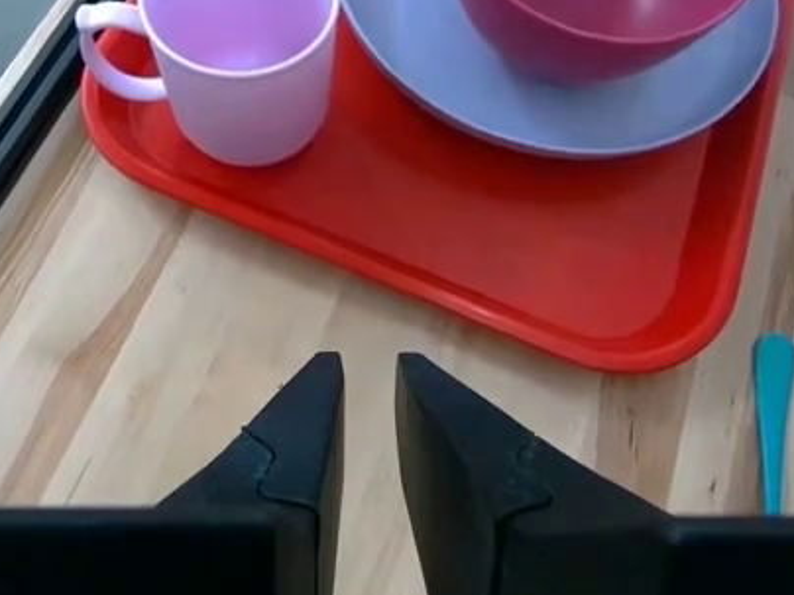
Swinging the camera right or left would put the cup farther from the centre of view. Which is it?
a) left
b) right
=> b
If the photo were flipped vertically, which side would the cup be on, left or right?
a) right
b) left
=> b
